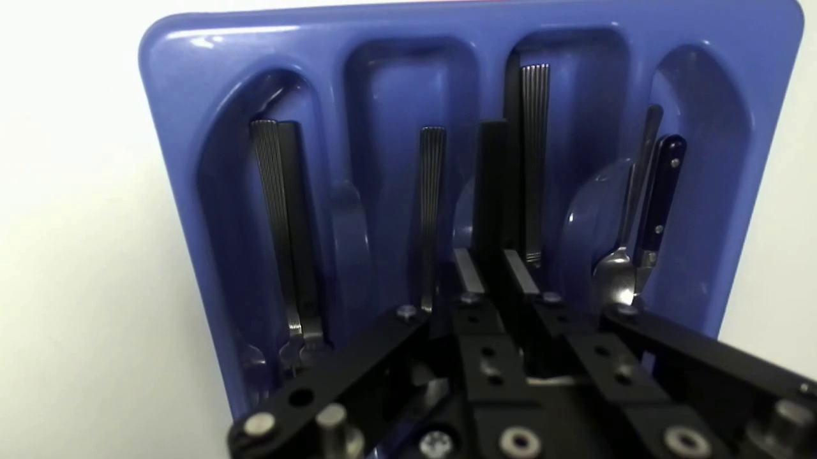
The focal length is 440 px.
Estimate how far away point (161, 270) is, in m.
0.253
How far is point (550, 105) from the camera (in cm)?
24.2
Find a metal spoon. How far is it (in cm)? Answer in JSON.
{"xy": [614, 273], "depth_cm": 27.7}
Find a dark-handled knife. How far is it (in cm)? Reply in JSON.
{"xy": [665, 167], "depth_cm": 25.5}
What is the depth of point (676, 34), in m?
0.196
